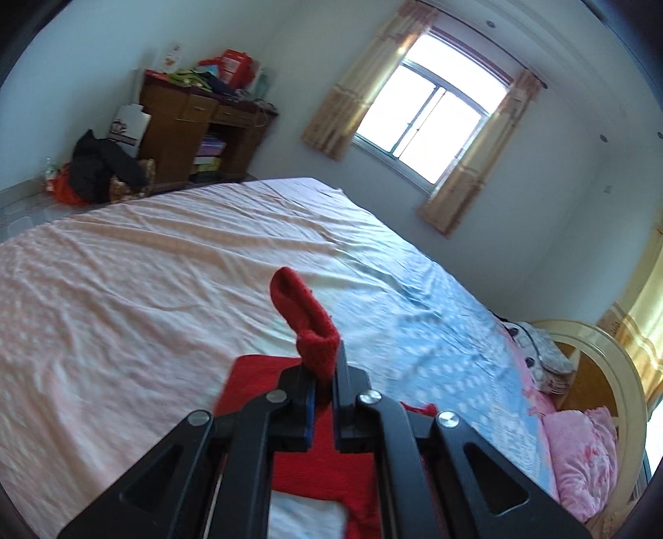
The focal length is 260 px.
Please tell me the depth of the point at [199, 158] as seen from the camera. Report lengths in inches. It's about 59.6 in away.
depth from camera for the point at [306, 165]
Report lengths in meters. 2.027 m or so.
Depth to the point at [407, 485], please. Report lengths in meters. I'd estimate 0.040 m.
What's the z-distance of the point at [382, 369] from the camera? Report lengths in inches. Roughly 16.0 in from the viewpoint.
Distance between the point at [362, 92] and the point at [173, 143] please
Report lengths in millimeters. Somewhere around 1439 mm.
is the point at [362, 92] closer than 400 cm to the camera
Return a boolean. True
